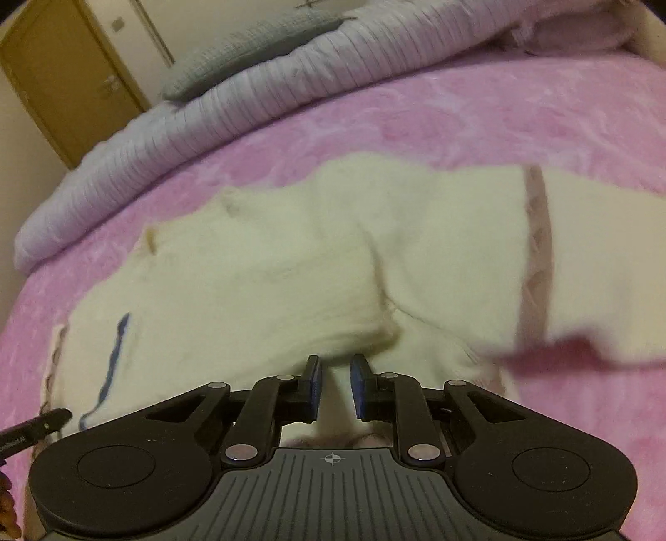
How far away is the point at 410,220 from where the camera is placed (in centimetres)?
22.3

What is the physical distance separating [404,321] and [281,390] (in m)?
0.104

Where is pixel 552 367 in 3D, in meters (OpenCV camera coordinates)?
(0.108, 0.041, 0.120)

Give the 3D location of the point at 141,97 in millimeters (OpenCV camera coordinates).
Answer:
(-1266, -1233, 1452)

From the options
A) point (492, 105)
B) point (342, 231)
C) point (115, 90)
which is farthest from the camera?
point (115, 90)

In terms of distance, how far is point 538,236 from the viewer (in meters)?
0.170

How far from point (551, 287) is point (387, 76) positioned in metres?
0.473

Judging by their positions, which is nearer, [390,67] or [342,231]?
[342,231]

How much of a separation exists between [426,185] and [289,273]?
0.443 ft

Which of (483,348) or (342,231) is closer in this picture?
(483,348)

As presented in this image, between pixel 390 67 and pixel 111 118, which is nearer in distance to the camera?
pixel 390 67

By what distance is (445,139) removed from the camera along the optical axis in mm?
280

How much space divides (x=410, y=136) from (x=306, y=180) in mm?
126

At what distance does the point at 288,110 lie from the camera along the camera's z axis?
47.6 centimetres

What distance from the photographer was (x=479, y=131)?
10.65 inches

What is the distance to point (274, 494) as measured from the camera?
0.144ft

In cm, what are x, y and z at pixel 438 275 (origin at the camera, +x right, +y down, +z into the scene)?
(6.6, -0.6, 18.4)

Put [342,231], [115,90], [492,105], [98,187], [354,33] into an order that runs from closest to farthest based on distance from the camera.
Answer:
1. [342,231]
2. [492,105]
3. [354,33]
4. [98,187]
5. [115,90]

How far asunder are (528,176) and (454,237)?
0.321 ft

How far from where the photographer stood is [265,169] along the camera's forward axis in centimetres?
37.2

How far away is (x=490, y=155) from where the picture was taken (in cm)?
24.2

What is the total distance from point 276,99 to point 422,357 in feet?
1.603

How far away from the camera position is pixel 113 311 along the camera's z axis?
0.303 meters
